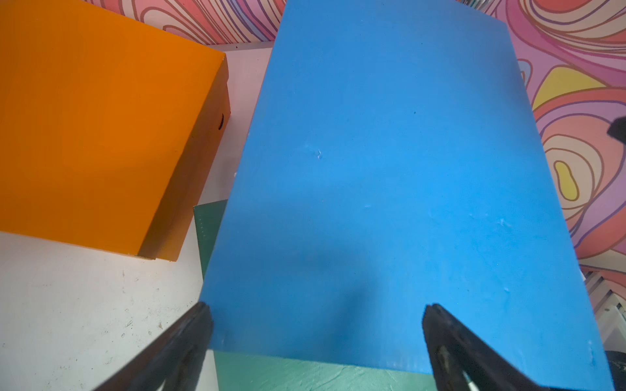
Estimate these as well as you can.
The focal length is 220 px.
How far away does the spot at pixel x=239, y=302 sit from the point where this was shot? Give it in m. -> It's 0.107 m away.
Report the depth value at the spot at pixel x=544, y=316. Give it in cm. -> Roughly 14.2 cm.
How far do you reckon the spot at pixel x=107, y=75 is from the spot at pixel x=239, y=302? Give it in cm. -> I get 28.4 cm.
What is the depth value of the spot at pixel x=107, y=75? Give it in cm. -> Somewhere near 23.7 cm.
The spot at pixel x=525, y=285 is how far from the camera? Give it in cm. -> It's 14.7 cm away.
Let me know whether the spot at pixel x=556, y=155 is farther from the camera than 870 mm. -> nope
